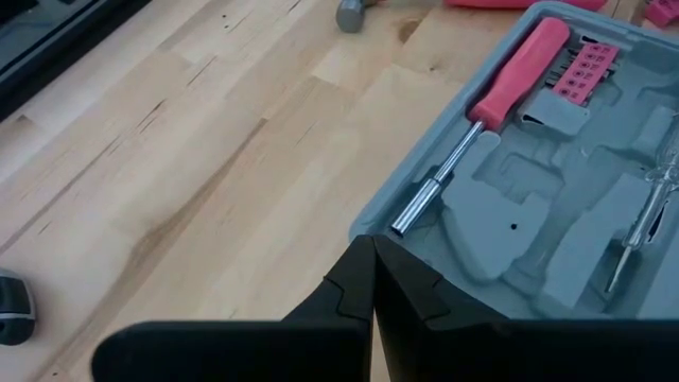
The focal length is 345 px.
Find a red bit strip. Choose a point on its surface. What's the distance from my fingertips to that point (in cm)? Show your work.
Where the fingertips would meet: pixel (374, 254), depth ~ 11.0 cm
Red bit strip: pixel (586, 70), depth ~ 19.6 cm
Forward = object depth - fingertip depth = 19.6 - 11.0 = 8.6 cm
Right of the fingertips ~ 13.0 cm
Down from the fingertips ~ -9.0 cm
Total distance = sqrt(forward**2 + right**2 + down**2) = sqrt(8.6**2 + 13.0**2 + (-9.0)**2) = 18.0 cm
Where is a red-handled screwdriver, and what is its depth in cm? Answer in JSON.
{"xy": [483, 119], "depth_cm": 19.0}
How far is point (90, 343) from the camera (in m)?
0.179
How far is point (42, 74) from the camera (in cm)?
27.2
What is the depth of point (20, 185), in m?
0.232
